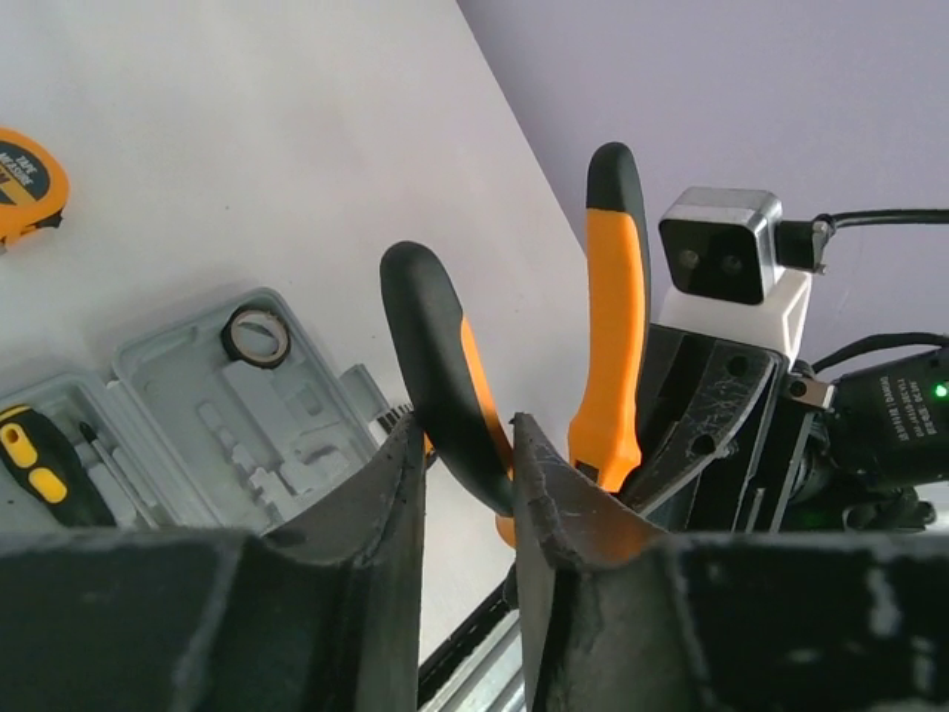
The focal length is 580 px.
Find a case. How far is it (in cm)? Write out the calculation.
Location: (223, 441)
Edge pixels: (93, 480), (364, 366)
Apparent size = sqrt((364 - 93)^2 + (480 - 366)^2) = 294 px
Real size: about 17.4 cm
Distance from the camera = focal length * real size / apparent size = 580 * 17.4 / 294 = 34.3 cm
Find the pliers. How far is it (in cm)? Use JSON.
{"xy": [433, 337], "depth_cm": 12.2}
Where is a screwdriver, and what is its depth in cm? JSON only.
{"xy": [37, 453], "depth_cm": 27.4}
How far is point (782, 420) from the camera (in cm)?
21.6
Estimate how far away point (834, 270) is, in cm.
66.3
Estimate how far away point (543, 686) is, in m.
0.082
